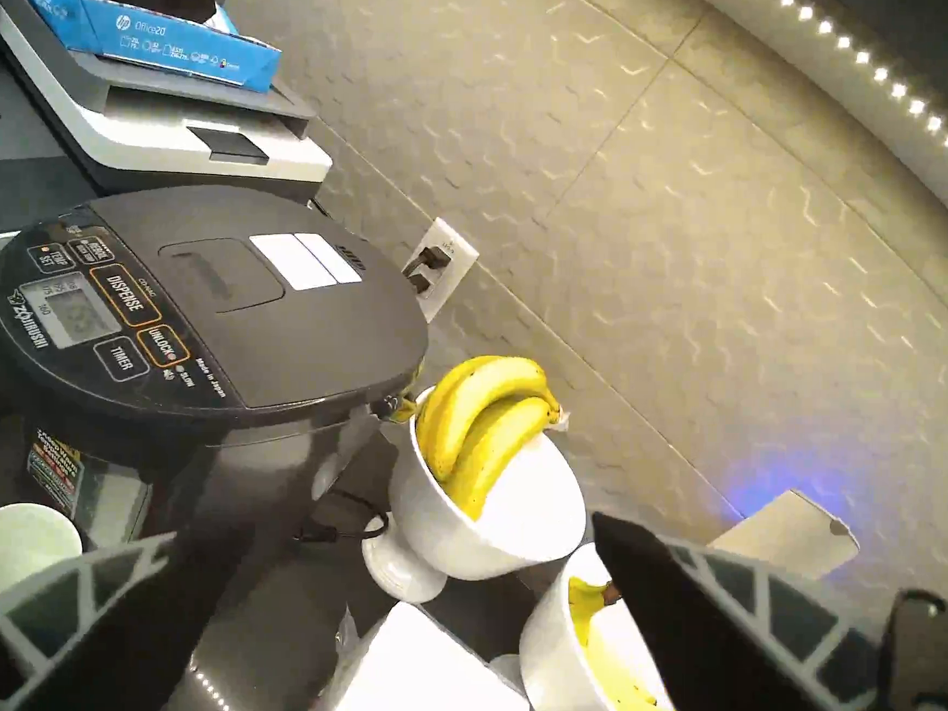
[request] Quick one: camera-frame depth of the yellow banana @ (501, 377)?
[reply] It's roughly 55.6 centimetres from the lens.
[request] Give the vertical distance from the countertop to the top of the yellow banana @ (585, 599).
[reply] It reaches 22.0 centimetres.
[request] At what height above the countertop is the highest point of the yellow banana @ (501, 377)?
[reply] It reaches 27.4 centimetres.
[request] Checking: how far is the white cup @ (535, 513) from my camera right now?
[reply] 58.9 centimetres.
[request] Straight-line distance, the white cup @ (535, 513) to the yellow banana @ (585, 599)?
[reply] 13.1 centimetres or so.
